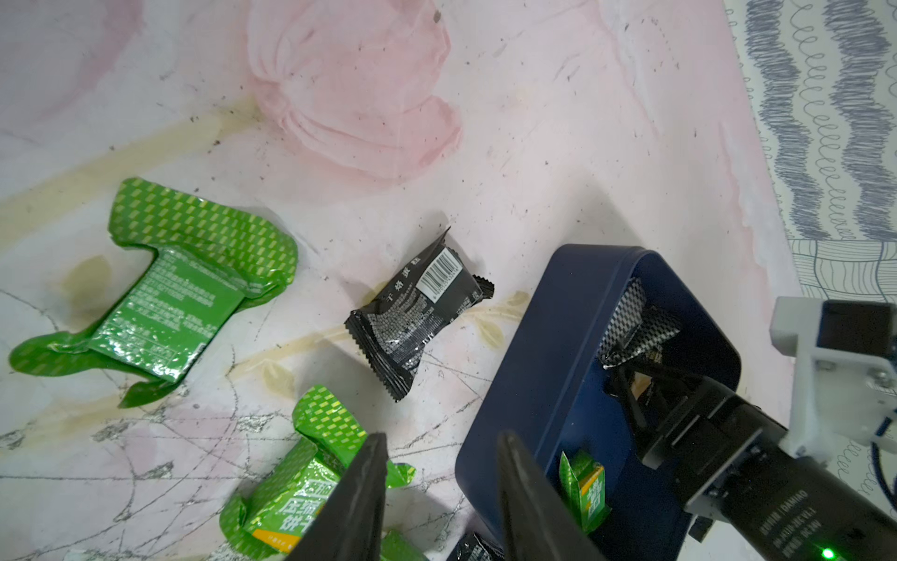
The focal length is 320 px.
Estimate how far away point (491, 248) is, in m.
0.207
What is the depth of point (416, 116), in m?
0.175
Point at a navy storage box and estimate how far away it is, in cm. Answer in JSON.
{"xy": [546, 400], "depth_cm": 17.8}
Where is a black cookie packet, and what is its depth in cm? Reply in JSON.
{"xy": [434, 289], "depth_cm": 16.3}
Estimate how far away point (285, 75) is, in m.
0.145
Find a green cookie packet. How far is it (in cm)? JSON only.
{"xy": [266, 522], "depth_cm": 14.4}
